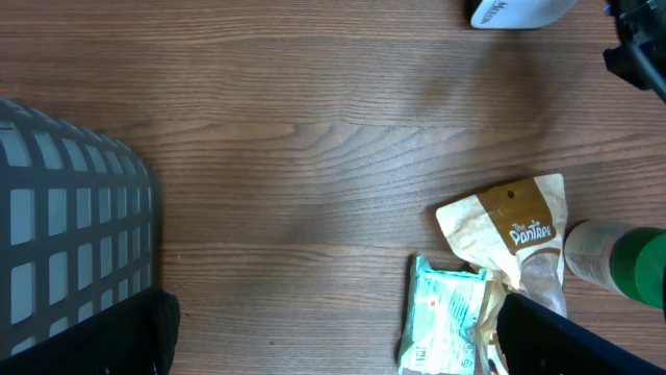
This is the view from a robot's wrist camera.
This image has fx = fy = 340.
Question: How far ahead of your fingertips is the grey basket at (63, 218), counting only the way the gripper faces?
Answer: 8.6 centimetres.

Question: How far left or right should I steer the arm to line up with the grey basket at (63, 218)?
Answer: 14.8 centimetres to the left.

